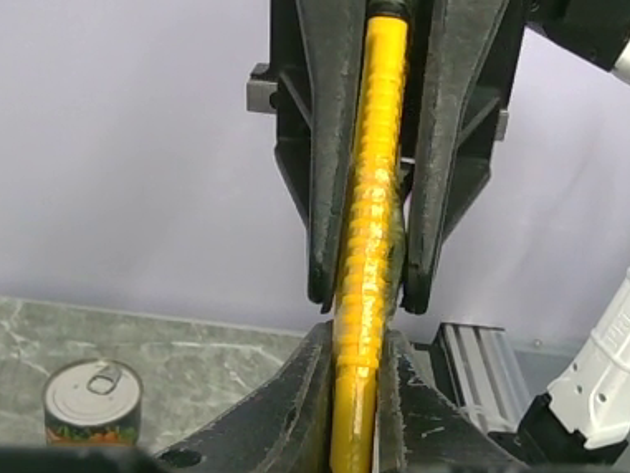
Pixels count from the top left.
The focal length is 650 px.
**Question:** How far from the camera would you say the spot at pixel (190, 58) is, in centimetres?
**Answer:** The camera is 67.4 centimetres from the spot at pixel (190, 58).

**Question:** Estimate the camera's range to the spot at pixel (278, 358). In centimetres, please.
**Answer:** The depth is 75.7 centimetres.

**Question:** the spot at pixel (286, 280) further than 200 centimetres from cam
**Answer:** no

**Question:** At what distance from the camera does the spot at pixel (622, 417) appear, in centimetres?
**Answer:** Around 50.4 centimetres.

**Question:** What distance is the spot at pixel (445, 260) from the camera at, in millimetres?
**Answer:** 812 millimetres or so.

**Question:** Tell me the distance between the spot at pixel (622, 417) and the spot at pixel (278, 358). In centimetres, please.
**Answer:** approx 38.9 centimetres

